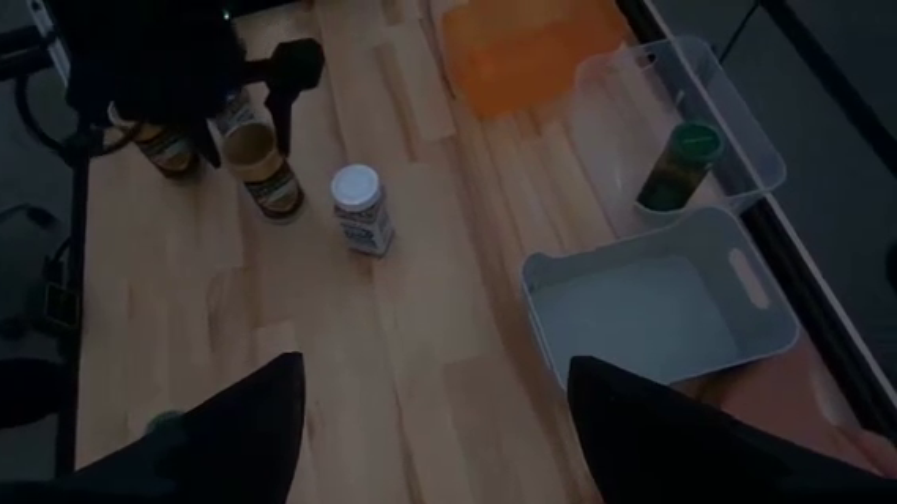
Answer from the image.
Query: How wide is the green-lidded jar at (696,147) where the fingers would close on it? Answer in centimetres. Tell me briefly.
Result: To fit around the green-lidded jar at (696,147), the fingers should spread 4.1 centimetres.
Query: What distance is there between the green-lidded jar at (696,147) and the orange bin at (521,41)? Answer in centimetres. Tell me briefly.
Result: From the green-lidded jar at (696,147) to the orange bin at (521,41) it is 30.4 centimetres.
Query: Need to know how long the green-lidded jar at (696,147) is before moving on. Answer in centimetres. Tell me briefly.
Result: The true length of the green-lidded jar at (696,147), not its pixel size, is 9.3 centimetres.
